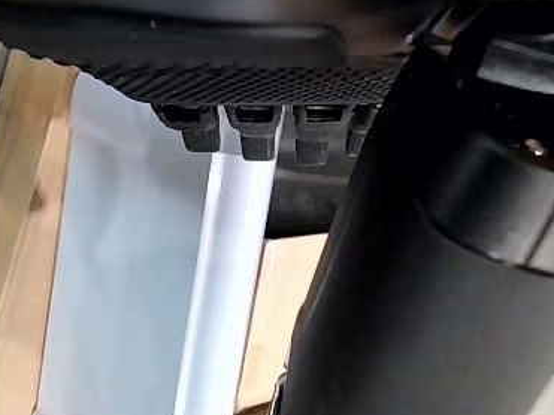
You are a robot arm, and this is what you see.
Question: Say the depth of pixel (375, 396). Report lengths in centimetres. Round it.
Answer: 8 centimetres

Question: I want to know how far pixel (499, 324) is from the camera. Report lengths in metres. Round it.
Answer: 0.07 metres

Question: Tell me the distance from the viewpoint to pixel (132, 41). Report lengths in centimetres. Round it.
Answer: 6 centimetres

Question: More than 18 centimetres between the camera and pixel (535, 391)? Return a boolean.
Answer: False

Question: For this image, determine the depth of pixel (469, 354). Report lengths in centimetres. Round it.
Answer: 7 centimetres

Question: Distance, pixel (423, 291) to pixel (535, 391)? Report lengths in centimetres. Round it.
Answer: 3 centimetres

